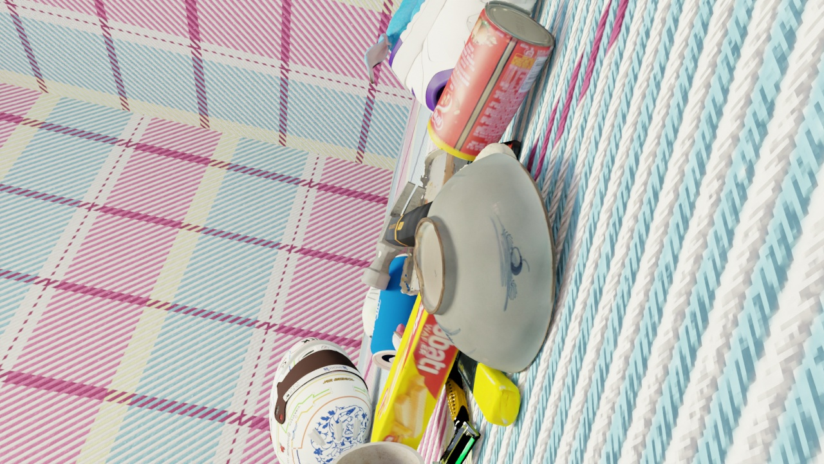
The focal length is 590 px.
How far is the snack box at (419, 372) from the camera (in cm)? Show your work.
Endpoints: (422, 302), (371, 442)
Real size: about 14.1 cm
Apparent size = sqrt((422 - 371)^2 + (442 - 302)^2) = 149 px
Distance = focal length * real size / apparent size = 590 * 14.1 / 149 = 55.8 cm
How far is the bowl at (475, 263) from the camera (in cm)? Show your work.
Endpoints: (493, 153), (493, 368)
Real size: about 14.7 cm
Apparent size = 368 - 153 = 215 px
Distance = focal length * real size / apparent size = 590 * 14.7 / 215 = 40.3 cm
